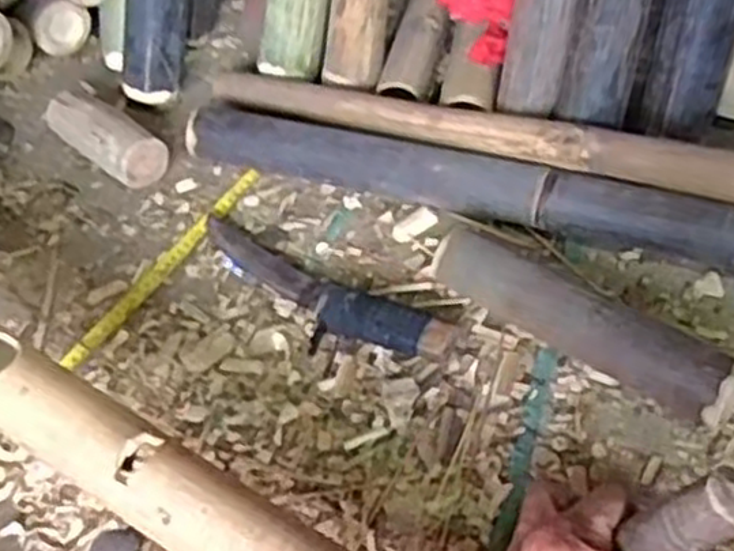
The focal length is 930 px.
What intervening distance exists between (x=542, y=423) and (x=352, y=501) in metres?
0.161

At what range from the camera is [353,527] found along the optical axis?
0.698m

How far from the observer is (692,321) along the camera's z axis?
777 mm

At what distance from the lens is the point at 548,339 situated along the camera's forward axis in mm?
768

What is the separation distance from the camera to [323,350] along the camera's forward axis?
0.812 metres

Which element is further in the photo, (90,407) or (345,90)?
(345,90)

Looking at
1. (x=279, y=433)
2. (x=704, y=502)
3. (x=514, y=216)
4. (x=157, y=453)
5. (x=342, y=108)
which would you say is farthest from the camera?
(x=342, y=108)

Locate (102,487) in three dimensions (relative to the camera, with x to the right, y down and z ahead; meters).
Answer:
(-0.176, 0.142, 0.626)

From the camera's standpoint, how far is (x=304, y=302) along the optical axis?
32.81 inches

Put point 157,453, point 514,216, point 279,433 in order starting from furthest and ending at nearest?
point 514,216, point 279,433, point 157,453

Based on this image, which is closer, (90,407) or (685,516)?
(685,516)

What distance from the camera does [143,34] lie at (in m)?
1.002

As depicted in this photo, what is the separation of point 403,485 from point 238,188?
1.241 ft

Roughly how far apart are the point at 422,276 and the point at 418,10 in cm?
35.2

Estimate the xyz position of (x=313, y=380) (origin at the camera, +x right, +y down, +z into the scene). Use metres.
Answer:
(-0.045, 0.089, 0.794)

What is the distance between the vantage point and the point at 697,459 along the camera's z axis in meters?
0.699

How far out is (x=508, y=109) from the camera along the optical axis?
89.4cm

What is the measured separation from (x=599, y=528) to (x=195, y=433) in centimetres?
44.2

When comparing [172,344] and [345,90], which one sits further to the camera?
[345,90]

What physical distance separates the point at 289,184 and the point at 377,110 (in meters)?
0.117

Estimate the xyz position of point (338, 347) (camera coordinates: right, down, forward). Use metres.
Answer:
(-0.025, 0.062, 0.809)

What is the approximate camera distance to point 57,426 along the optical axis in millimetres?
651

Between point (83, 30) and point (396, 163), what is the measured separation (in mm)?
494
